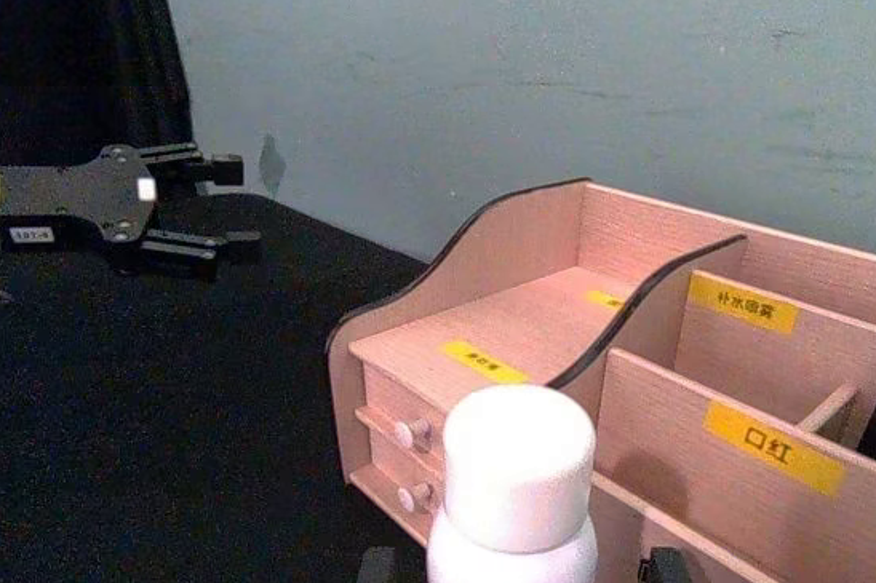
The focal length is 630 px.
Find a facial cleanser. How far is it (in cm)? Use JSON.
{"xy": [512, 577], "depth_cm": 14.2}
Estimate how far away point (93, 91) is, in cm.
82.1
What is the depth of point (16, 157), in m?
0.790
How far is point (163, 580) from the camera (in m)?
0.281
